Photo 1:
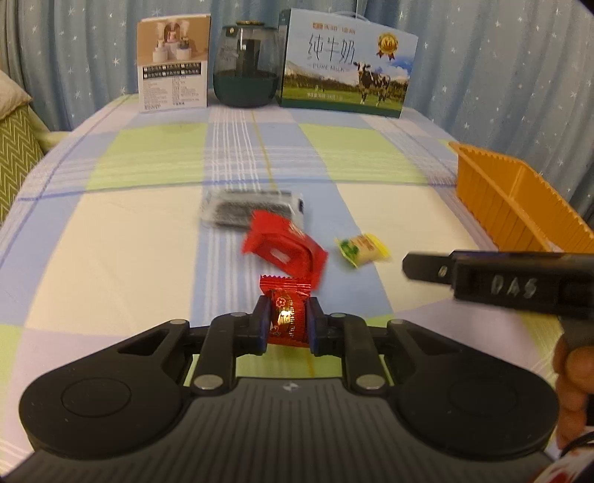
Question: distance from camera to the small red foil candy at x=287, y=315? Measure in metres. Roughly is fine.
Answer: Approximately 0.14 m.

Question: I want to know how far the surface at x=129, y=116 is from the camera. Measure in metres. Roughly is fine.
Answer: Approximately 0.42 m.

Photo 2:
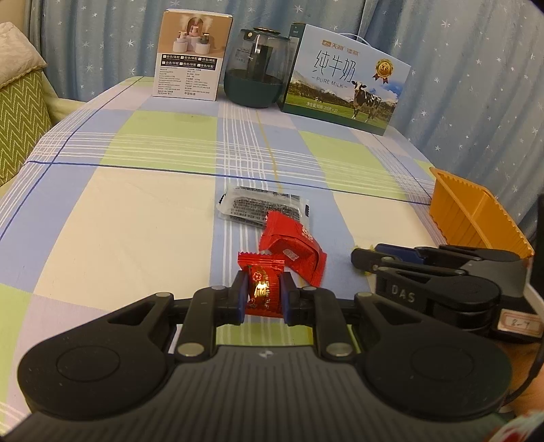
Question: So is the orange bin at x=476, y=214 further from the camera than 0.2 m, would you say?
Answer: Yes.

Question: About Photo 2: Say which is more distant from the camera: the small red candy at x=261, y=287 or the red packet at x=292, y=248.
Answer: The red packet.

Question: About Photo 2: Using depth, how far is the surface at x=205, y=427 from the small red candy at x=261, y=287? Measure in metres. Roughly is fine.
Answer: Approximately 0.11 m.

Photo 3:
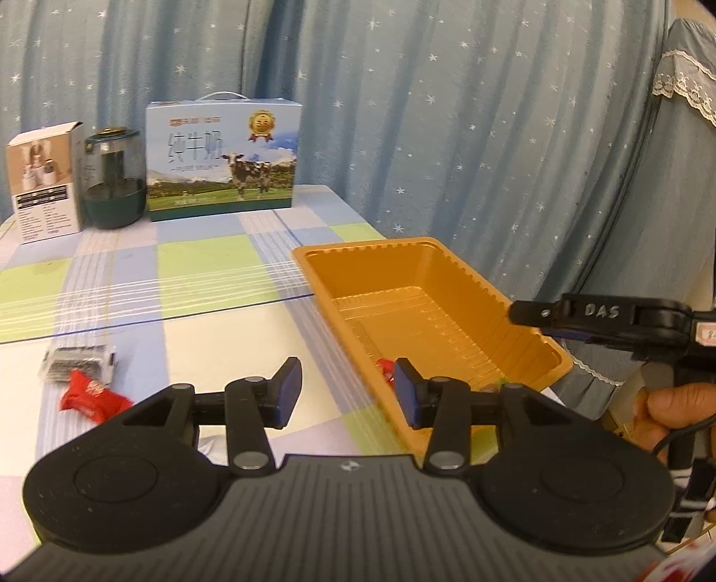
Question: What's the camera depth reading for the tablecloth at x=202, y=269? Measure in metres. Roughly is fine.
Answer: Approximately 0.42 m.

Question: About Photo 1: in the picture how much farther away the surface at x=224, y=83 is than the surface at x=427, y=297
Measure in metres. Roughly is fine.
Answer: Approximately 0.23 m.

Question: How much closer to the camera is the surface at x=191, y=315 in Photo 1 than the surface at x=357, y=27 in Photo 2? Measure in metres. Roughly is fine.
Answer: 0.34 m.

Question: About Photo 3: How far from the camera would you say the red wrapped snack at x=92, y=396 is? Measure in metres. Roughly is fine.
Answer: Approximately 0.21 m.

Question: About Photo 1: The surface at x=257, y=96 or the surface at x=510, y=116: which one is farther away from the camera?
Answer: The surface at x=510, y=116.

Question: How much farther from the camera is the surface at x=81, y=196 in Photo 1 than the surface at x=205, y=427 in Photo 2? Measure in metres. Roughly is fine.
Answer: 0.21 m.

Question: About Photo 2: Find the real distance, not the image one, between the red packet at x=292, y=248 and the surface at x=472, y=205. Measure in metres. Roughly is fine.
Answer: Approximately 0.42 m.

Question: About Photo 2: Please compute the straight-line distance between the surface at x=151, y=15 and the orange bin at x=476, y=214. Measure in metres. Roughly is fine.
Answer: Approximately 1.09 m.

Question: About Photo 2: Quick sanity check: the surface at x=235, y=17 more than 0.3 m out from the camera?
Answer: Yes.

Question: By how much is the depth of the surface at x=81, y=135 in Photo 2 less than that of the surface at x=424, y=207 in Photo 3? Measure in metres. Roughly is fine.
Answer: 0.61 m.

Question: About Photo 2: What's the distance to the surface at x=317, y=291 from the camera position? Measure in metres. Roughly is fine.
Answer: Approximately 0.10 m.

